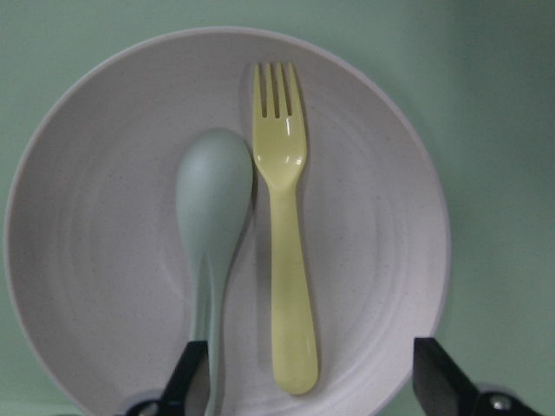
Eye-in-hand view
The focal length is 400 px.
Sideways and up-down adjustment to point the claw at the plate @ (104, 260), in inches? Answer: About 4.0 inches to the left and 1.1 inches up.
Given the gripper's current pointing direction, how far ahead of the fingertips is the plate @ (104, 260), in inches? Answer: 1.7 inches along the approach axis.
